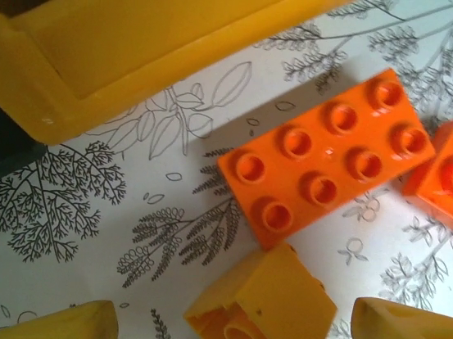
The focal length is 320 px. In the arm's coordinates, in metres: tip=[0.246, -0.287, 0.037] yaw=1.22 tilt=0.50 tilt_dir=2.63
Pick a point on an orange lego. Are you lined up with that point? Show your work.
Orange lego: at (289, 176)
Going straight down, the gripper lands at: (234, 313)
Gap right in the image: about 0.017 m
Gap up in the image: about 0.040 m
Image right, in the arm's axes = (cos(yaw), sin(yaw)) = (cos(1.22), sin(1.22)) = (0.344, 0.939)
Image up, in the arm's axes = (-sin(yaw), cos(yaw)) = (-0.939, 0.344)
Move = gap right * image right + gap up * image up = 0.017 * (0.344, 0.939) + 0.040 * (-0.939, 0.344) = (-0.032, 0.030) m
Target = tip + move = (0.246, -0.287) + (-0.032, 0.030) = (0.214, -0.257) m
Distance to move = sqrt((-0.032)^2 + 0.030^2) = 0.044 m
Lined up (within 0.02 m)? 0.044 >= 0.02, so no
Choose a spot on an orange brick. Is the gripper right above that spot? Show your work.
Orange brick: at (448, 187)
Going straight down, the gripper lands at: (234, 313)
Gap right in the image: about 0.075 m
Gap up in the image: about 0.037 m
Image right, in the arm's axes = (cos(yaw), sin(yaw)) = (cos(1.22), sin(1.22)) = (0.344, 0.939)
Image up, in the arm's axes = (-sin(yaw), cos(yaw)) = (-0.939, 0.344)
Move = gap right * image right + gap up * image up = 0.075 * (0.344, 0.939) + 0.037 * (-0.939, 0.344) = (-0.009, 0.083) m
Target = tip + move = (0.246, -0.287) + (-0.009, 0.083) = (0.237, -0.204) m
Distance to move = sqrt((-0.009)^2 + 0.083^2) = 0.083 m
Lined up (within 0.02 m)? 0.083 >= 0.02, so no
